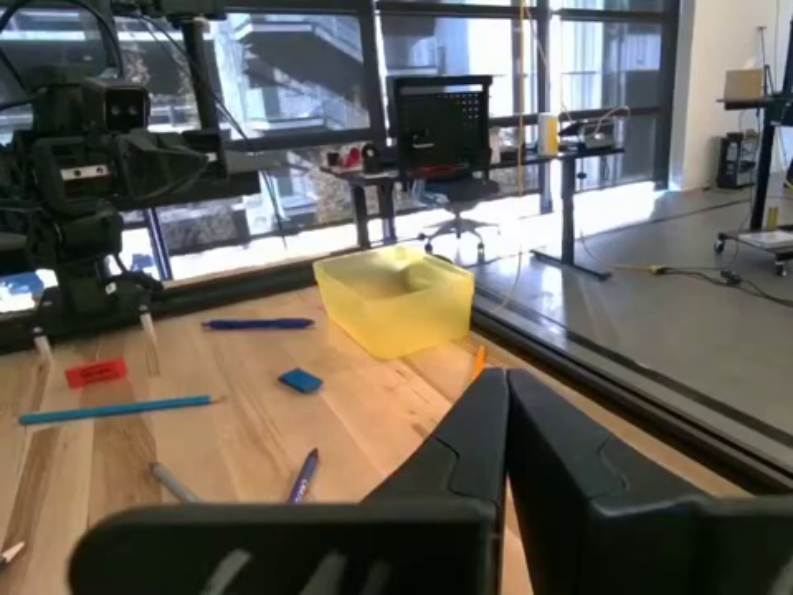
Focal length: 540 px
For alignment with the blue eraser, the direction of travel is left.
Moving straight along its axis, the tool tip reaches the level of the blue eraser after 35.1 cm.
